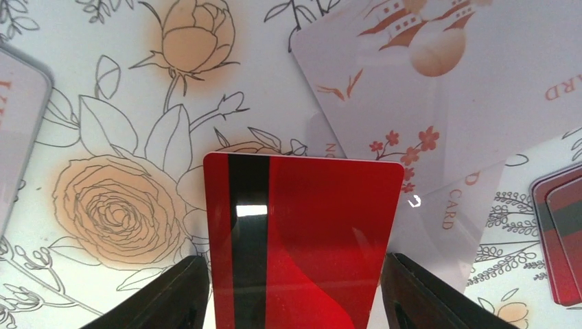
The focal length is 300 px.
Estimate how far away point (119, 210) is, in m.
0.086
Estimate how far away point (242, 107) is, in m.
0.074
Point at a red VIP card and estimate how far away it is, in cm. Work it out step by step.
Location: (302, 210)
Opposite edges: (210, 240), (388, 240)
Size in pixels = 388 − 210 = 178 px
Real size ≈ 5.4 cm
Depth = focal length × real size / size in pixels = 300 × 5.4 / 178 = 9.1 cm
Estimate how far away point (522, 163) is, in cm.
8.0
